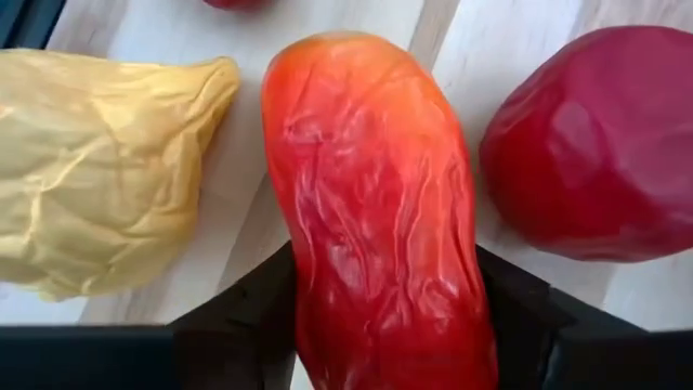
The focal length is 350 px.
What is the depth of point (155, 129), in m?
0.093
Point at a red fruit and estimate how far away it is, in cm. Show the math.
Position in the image: (366, 153)
Edges: (290, 228), (472, 203)
Size in pixels = sqrt((472 - 290)**2 + (228 - 203)**2) = 184 px
Real size ~ 4.2 cm
Distance = focal length * real size / size in pixels = 350 * 4.2 / 184 = 8.0 cm
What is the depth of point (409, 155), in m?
0.078
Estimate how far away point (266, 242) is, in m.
0.130
